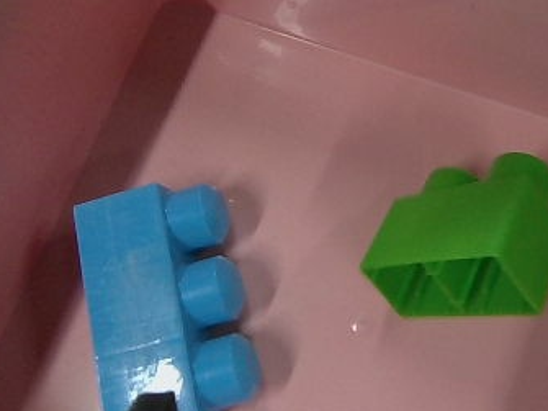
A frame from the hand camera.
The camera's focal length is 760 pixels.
<question>How far off is the spot at pixel 324,76 from whoever took this picture (cm)?</question>
<answer>34.7</answer>
<question>What's the spatial distance between the spot at pixel 529,375 and the spot at pixel 331,76 (cm)?</question>
<answer>15.4</answer>
<question>From the camera, how far is the spot at pixel 282,220 (cm)?</question>
<answer>33.9</answer>
<question>How far is the spot at pixel 5,85 away from the spot at pixel 231,174 (cm)?</question>
<answer>10.1</answer>
<question>Please compute the straight-line distance between the spot at pixel 156,338 and the spot at pixel 282,220. Report lengths in cm.</question>
<answer>7.3</answer>
